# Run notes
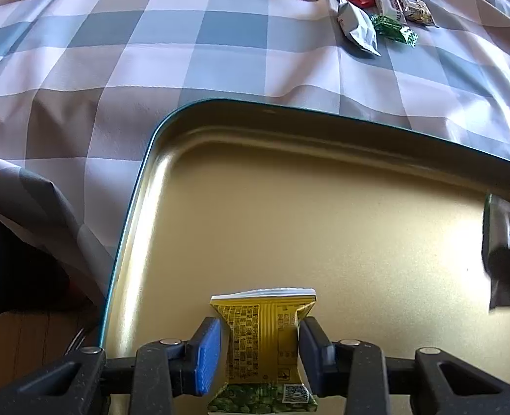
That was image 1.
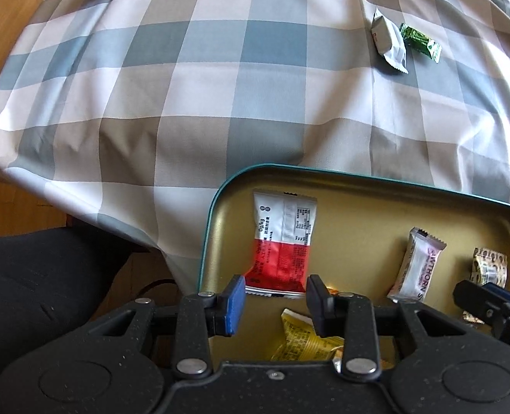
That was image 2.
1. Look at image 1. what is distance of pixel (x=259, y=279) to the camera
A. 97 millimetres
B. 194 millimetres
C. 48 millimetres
B.
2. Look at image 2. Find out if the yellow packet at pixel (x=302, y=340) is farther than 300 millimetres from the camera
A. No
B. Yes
A.
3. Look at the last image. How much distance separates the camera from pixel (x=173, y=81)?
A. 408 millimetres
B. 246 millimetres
B.
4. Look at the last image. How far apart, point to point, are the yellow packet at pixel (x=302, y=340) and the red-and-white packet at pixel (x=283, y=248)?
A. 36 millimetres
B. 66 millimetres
B.
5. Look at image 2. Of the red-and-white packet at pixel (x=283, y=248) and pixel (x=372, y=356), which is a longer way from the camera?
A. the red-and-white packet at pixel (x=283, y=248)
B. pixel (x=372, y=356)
A.
